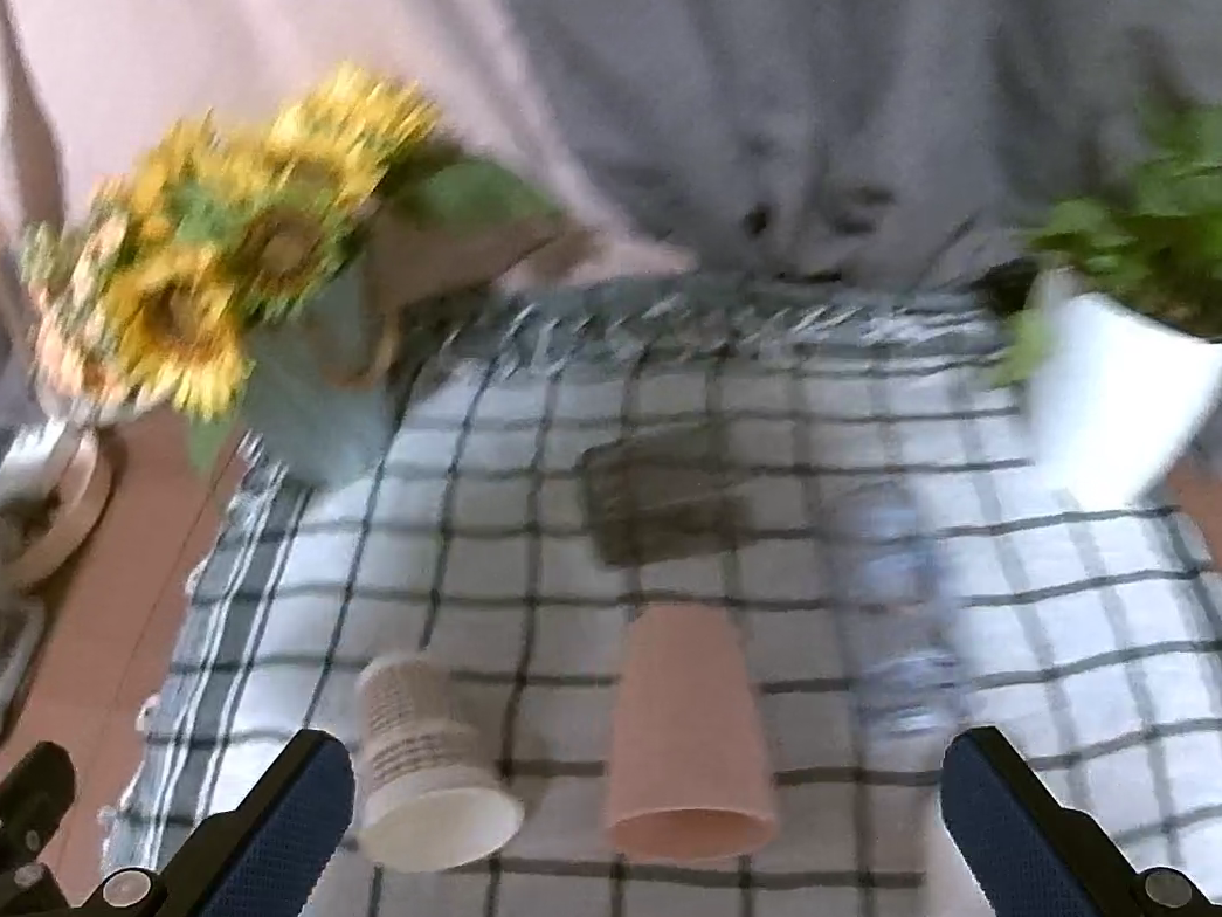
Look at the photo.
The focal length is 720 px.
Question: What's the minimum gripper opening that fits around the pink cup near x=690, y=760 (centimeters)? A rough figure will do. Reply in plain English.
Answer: Width-wise, the pink cup near x=690, y=760 comes in at 6 centimeters.

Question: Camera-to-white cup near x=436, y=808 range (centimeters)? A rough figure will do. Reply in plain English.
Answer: From the viewpoint of this photo, the white cup near x=436, y=808 is 28 centimeters away.

